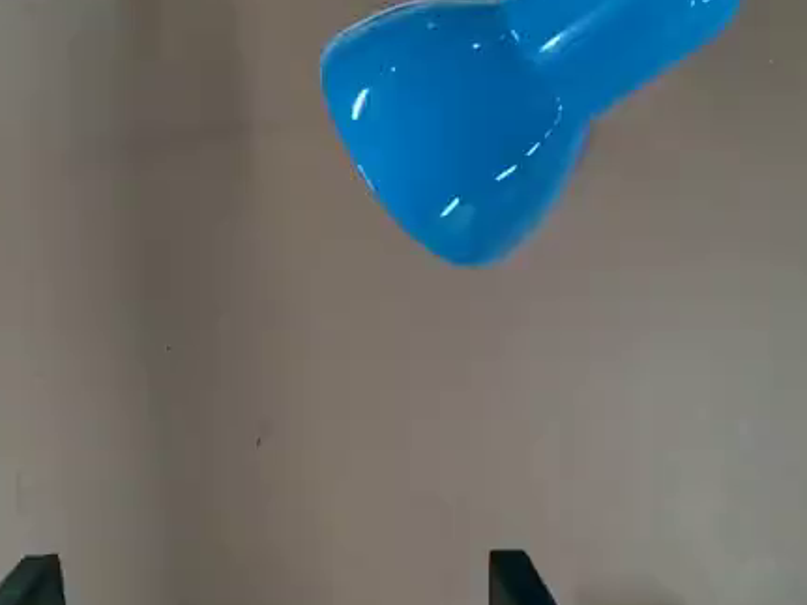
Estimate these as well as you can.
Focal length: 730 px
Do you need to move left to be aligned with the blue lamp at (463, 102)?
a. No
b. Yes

a.

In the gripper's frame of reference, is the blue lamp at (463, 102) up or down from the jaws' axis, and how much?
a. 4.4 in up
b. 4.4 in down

a.

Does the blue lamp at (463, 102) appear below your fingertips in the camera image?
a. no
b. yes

a.

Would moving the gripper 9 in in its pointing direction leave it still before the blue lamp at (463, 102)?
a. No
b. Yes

a.

